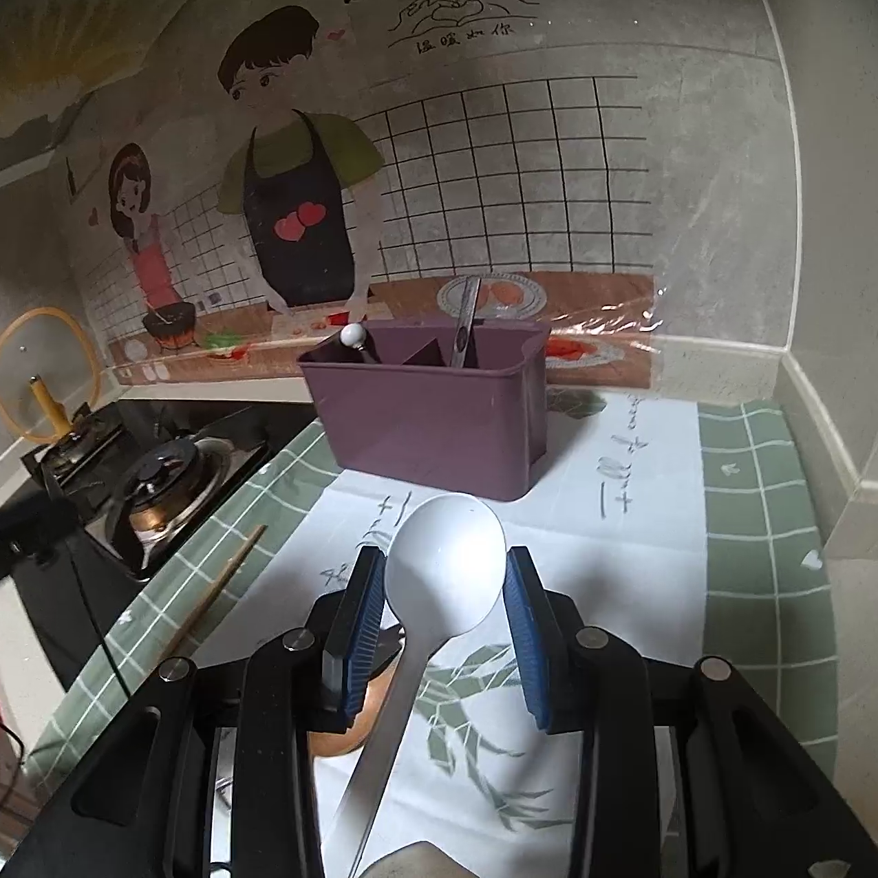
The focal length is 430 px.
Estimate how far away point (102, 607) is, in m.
0.270
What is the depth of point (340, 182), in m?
0.390
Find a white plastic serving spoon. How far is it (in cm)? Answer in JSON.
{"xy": [447, 556], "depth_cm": 12.7}
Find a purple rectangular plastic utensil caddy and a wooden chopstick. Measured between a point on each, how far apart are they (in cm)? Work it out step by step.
Purple rectangular plastic utensil caddy: pixel (466, 429), depth: about 28.2 cm
Wooden chopstick: pixel (233, 562), depth: about 29.5 cm
Gap across the image: about 20.6 cm
Depth gap = 29.5 - 28.2 = 1.3 cm
Straight-line distance = sqrt(gap across the image^2 + depth gap^2) = sqrt(20.6^2 + 1.3^2) = 20.6 cm
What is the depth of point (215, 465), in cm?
41.8
